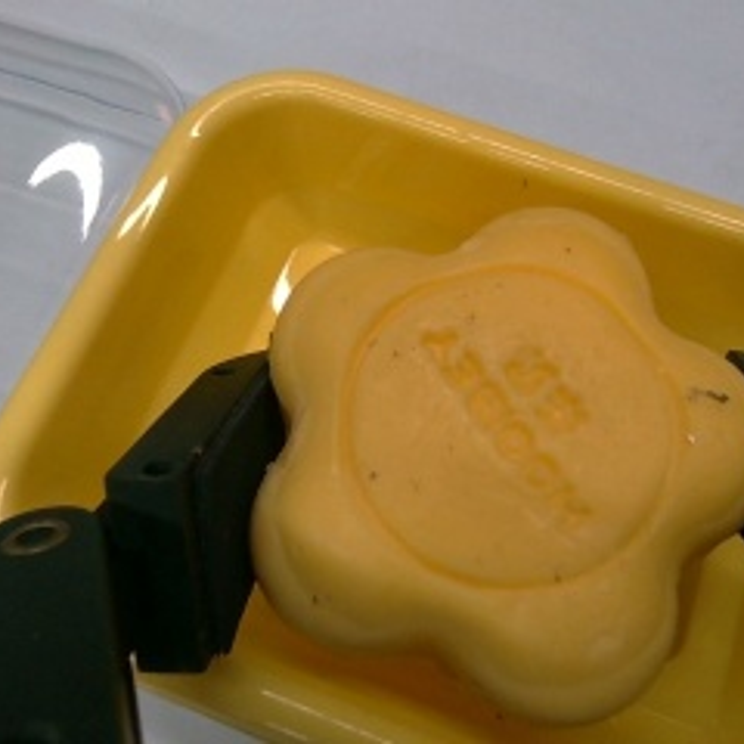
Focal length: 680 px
In the wrist camera image, does the flower-shaped soap bar need to be moved right or left to be at the yellow dish at (308, 168)?
Answer: Left.
Would carrying the flower-shaped soap bar to the yellow dish at (308, 168) move it farther from the camera or closer to the camera?
Answer: Farther.
Would you say the flower-shaped soap bar is narrower than 7.4 cm? Yes or no?
Answer: Yes.
Say whether the yellow dish at (308, 168) appears up or down from the flower-shaped soap bar in the image.
Answer: Up.
